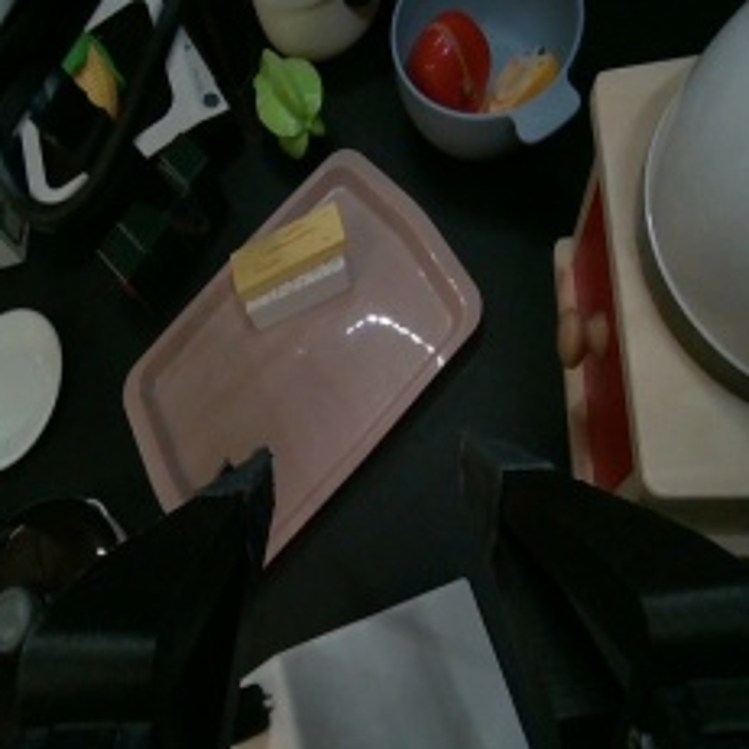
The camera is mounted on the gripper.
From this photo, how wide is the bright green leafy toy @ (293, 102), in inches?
1.9 in.
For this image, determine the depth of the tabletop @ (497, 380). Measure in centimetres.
30.7 cm.
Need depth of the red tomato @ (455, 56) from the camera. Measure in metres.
0.320 m.
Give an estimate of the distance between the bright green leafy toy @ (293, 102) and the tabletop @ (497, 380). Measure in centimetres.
20.2 cm.
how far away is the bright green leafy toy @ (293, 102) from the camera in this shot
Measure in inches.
14.0 in.
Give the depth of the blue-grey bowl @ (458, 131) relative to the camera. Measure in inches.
12.2 in.
